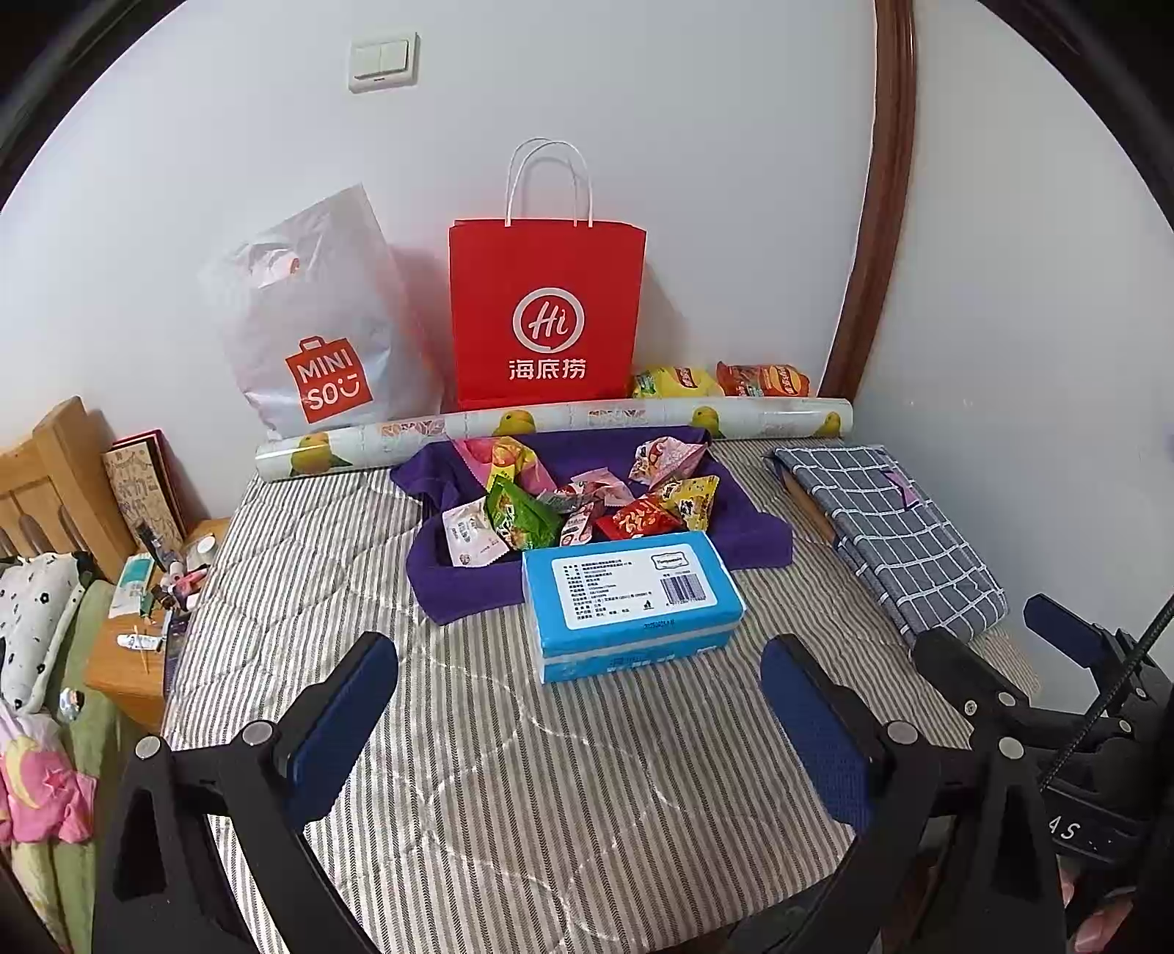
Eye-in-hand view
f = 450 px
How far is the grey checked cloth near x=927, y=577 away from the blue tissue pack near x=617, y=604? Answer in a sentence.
Measured point to point, the grey checked cloth near x=927, y=577 and the blue tissue pack near x=617, y=604 are 38.4 cm apart.
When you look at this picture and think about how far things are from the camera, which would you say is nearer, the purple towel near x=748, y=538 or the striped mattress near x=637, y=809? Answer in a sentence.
Measured from the camera, the closer of the purple towel near x=748, y=538 and the striped mattress near x=637, y=809 is the striped mattress.
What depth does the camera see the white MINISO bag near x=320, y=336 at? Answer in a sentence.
The camera is separated from the white MINISO bag near x=320, y=336 by 41.3 cm.
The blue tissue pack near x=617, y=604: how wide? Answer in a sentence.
The breadth of the blue tissue pack near x=617, y=604 is about 10.0 cm.
